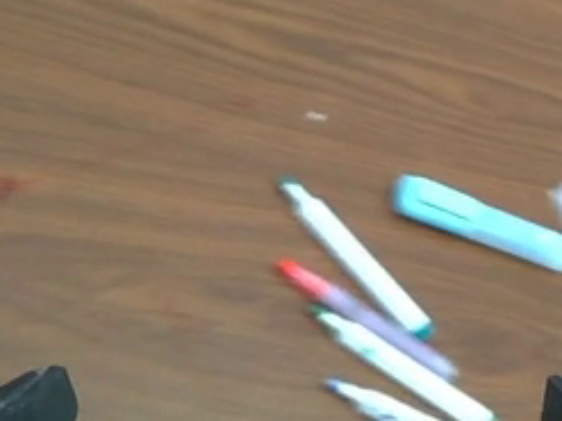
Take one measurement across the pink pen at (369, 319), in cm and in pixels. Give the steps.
Real size ≈ 10.6 cm
Endpoints: (279, 265), (457, 372)
Apparent size = √((457 − 279)² + (372 − 265)²) = 208 px
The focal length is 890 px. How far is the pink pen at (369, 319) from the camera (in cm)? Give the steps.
Distance from the camera = focal length × real size ÷ apparent size = 890 × 10.6 ÷ 208 = 45.4 cm
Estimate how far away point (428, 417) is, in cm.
43.8
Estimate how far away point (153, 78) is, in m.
0.459
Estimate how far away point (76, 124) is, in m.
0.427
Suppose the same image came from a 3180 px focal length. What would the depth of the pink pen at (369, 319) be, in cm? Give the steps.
Distance from the camera = focal length × real size ÷ apparent size = 3180 × 10.6 ÷ 208 = 162.1 cm
